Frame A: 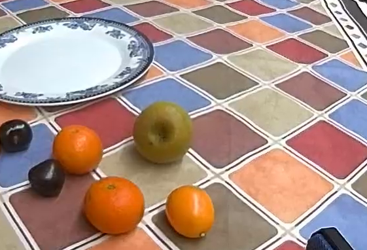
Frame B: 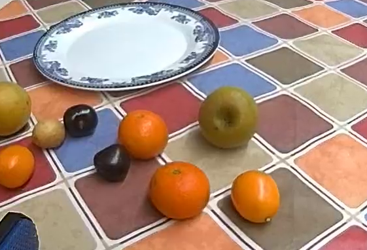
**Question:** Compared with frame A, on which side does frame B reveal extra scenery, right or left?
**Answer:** Left.

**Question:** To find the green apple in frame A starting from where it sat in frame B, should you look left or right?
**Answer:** Left.

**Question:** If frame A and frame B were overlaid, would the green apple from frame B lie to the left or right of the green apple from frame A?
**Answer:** Right.

